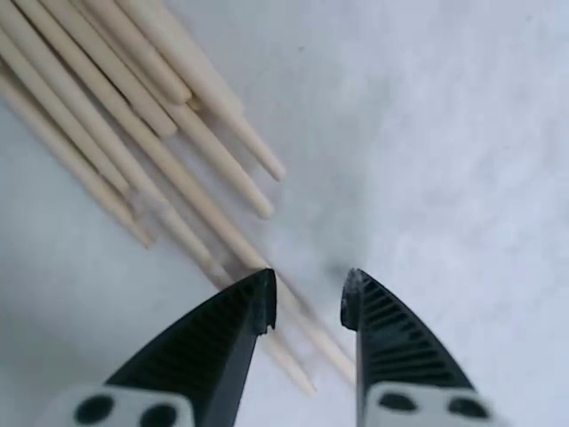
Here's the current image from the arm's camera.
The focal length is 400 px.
The depth of point (203,26) is 4.6 inches.
The depth of point (381,37) is 4.7 inches.
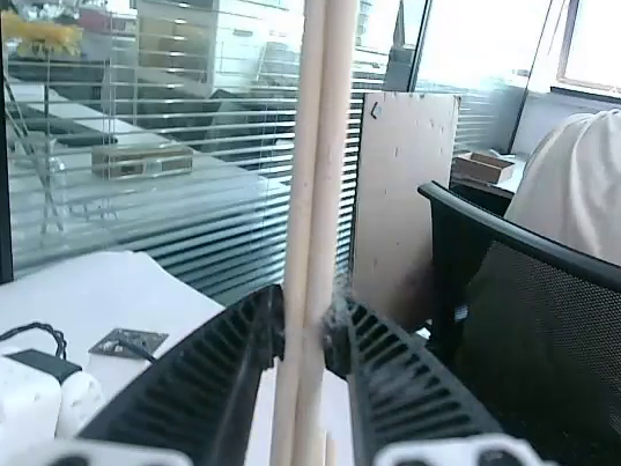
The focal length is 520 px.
The depth of point (147,428) is 3.4 inches.
The depth of point (199,357) is 4.1 inches.
